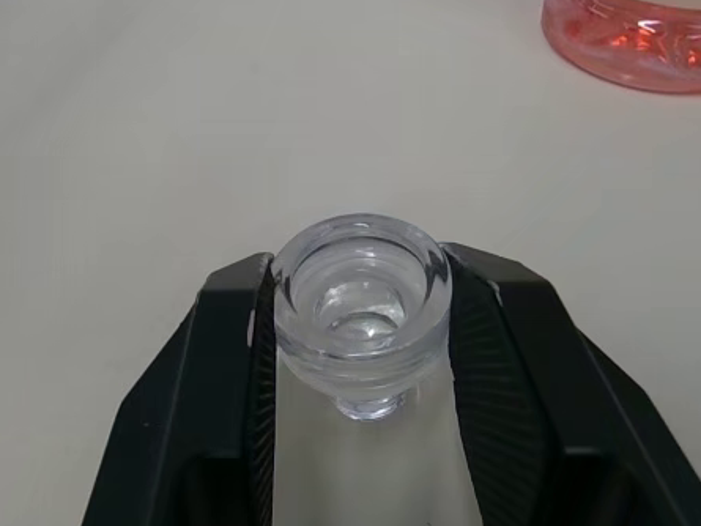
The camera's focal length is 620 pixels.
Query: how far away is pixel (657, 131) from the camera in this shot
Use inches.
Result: 6.0 in
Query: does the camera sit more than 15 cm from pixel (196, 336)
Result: No
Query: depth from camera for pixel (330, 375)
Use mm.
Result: 93 mm
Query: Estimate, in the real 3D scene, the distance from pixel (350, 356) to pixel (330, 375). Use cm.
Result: 0.5 cm
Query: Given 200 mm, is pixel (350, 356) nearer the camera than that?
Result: Yes
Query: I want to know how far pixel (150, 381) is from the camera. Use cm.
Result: 6.8 cm
